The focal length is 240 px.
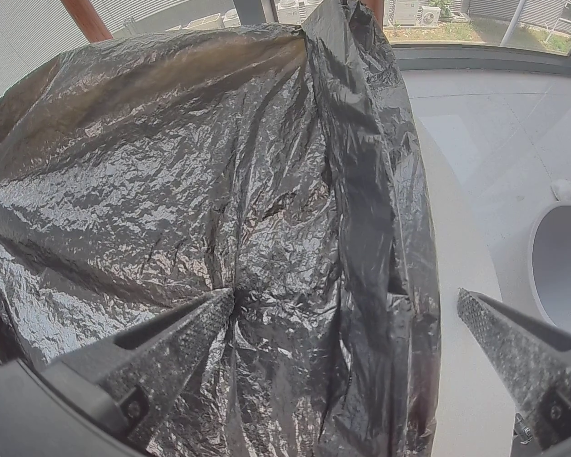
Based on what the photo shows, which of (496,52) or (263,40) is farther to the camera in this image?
(496,52)

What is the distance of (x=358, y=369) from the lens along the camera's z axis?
8.0cm

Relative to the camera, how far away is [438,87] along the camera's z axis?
56.2 cm

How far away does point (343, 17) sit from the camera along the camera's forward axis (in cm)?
9.0

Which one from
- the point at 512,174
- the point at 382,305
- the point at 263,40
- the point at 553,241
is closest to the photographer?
the point at 382,305

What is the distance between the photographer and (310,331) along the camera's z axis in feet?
0.29

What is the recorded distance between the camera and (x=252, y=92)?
0.388ft

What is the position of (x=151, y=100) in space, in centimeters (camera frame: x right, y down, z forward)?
(-8.1, -6.8, 11.7)

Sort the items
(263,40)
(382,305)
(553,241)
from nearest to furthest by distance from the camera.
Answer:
(382,305) < (263,40) < (553,241)

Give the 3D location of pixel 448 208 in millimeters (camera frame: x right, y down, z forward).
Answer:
(79, -7, 99)

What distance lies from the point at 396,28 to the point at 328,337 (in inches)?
32.43

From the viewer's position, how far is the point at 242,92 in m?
0.12

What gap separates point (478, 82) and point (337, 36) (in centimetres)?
85.3

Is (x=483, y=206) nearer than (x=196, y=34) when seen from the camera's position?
No

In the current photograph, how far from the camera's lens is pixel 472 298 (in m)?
0.07

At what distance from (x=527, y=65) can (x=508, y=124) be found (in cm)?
34.5

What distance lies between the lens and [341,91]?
3.82 inches

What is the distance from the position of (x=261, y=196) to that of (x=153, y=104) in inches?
3.39

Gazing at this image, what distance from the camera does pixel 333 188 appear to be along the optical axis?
0.10 m

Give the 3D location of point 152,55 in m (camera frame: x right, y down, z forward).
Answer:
(-0.079, -0.089, 0.103)

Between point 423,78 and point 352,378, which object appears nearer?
point 352,378

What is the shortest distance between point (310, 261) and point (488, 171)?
0.66 metres

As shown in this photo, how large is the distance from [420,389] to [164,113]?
17.8 cm
